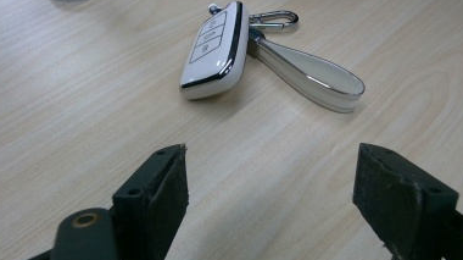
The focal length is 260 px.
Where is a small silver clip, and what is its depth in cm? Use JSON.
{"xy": [273, 17], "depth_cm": 20.7}
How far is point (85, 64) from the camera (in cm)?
17.8
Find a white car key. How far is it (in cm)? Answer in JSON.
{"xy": [213, 50], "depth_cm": 15.4}
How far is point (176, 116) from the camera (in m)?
0.159
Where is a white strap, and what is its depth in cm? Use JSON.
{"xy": [312, 73], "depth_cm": 15.9}
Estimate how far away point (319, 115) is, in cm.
16.3
